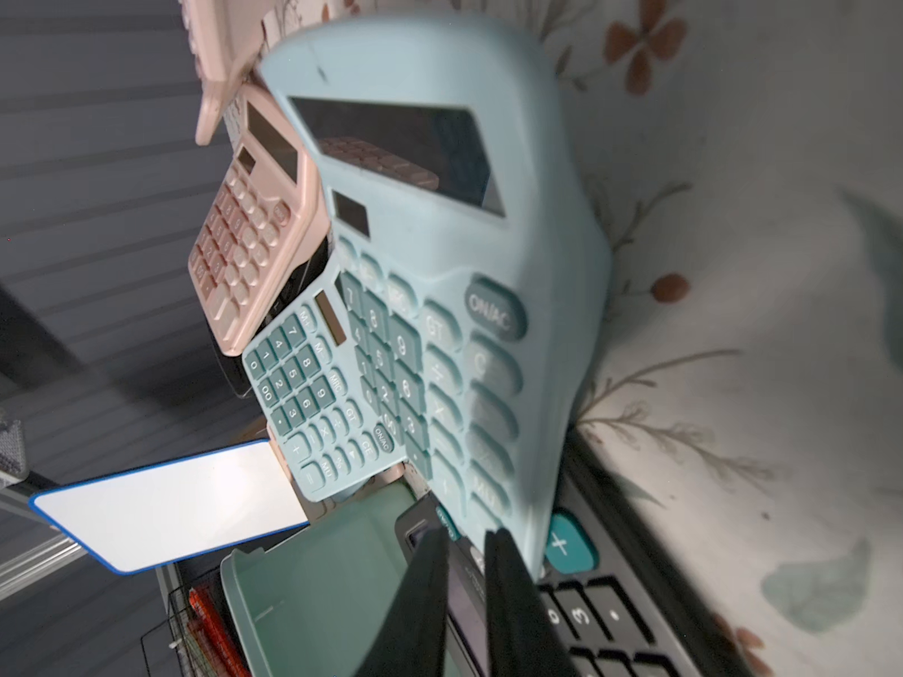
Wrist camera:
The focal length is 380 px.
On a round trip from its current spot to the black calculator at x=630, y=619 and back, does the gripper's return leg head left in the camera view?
yes
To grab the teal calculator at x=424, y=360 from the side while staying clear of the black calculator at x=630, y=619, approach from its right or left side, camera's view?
left
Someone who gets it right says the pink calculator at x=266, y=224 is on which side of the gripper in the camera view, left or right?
left
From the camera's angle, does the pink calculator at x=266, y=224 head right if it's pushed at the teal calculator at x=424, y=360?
yes
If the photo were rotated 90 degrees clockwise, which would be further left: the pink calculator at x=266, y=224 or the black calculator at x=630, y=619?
the black calculator
